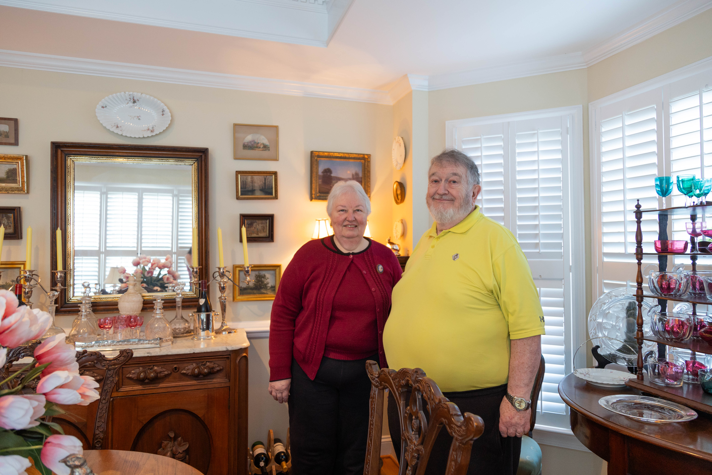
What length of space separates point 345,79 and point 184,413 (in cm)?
226

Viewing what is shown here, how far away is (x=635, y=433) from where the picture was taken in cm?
138

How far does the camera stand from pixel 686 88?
2053 millimetres

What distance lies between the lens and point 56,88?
8.64 ft

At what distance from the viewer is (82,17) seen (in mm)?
2166

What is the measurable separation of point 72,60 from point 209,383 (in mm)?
2067

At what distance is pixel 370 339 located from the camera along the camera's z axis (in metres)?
1.81

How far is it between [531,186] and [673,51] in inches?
37.2

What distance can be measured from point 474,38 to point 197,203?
6.27 ft

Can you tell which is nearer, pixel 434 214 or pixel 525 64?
pixel 434 214

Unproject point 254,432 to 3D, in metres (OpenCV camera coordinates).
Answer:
(-0.66, 1.26, 2.85)

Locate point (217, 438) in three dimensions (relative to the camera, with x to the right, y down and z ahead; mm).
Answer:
(-728, 1055, 2316)

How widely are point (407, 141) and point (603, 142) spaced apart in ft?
3.87

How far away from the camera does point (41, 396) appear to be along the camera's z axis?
67cm

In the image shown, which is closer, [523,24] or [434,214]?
[434,214]

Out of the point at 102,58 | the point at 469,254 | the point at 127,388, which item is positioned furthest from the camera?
the point at 102,58

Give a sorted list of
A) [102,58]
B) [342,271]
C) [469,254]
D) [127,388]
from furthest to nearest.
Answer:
1. [102,58]
2. [127,388]
3. [342,271]
4. [469,254]

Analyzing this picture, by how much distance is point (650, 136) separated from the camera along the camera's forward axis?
2.23 meters

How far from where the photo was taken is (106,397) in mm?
1490

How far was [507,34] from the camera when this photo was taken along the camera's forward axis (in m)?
2.35

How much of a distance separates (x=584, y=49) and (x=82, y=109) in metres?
2.99

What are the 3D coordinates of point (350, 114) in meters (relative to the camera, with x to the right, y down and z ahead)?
(-0.04, -0.89, 3.18)

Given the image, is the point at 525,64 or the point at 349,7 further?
the point at 525,64
